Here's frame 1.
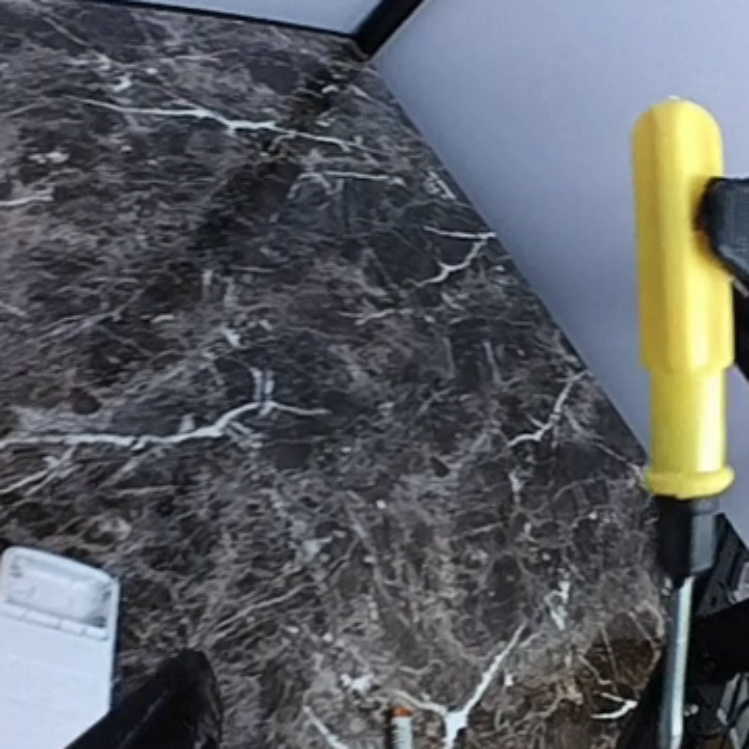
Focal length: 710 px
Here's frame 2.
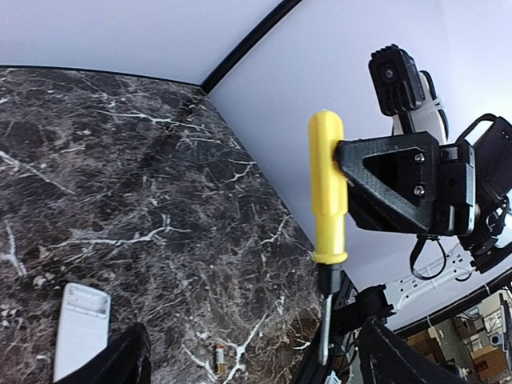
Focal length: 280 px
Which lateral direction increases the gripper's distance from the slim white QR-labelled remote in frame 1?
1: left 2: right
2
